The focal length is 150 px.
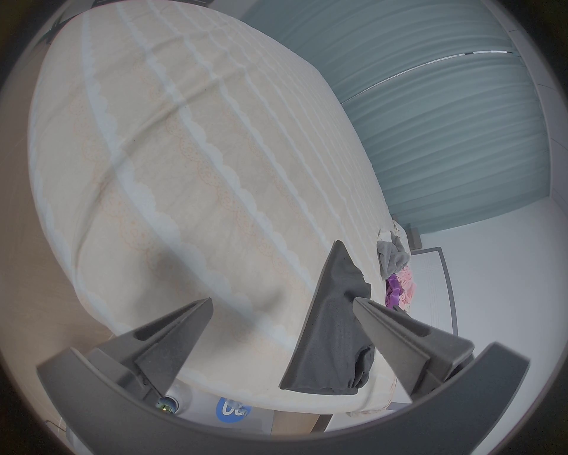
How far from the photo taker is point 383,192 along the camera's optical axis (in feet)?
4.881

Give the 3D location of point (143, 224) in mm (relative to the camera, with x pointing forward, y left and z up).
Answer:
(81, 94, 2)

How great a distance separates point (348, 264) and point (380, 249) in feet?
1.188

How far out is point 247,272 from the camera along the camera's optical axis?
13.4 centimetres

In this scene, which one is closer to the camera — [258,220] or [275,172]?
[258,220]

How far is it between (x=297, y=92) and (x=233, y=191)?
0.384m

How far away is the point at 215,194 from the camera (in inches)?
5.02

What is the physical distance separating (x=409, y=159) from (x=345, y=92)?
0.873 m

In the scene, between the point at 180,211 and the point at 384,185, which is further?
the point at 384,185

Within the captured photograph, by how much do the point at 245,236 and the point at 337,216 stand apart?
0.216 metres

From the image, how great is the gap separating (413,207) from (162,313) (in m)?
2.038

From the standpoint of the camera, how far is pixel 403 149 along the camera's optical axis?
3.676 ft

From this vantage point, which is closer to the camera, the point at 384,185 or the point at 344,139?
the point at 344,139

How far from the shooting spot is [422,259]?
3.973 ft

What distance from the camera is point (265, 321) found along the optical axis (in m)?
0.133

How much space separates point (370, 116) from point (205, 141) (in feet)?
5.252

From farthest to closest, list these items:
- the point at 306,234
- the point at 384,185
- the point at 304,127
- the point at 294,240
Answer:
the point at 384,185 > the point at 304,127 > the point at 306,234 > the point at 294,240

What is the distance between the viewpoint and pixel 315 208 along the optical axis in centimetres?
24.5

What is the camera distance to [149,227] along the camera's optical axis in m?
0.083

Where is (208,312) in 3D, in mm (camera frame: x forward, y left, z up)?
(84, 48, -54)

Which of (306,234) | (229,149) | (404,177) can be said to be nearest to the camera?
(229,149)

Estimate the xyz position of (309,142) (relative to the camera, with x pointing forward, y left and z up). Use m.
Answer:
(0.291, -0.054, 0.176)

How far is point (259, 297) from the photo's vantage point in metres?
0.136
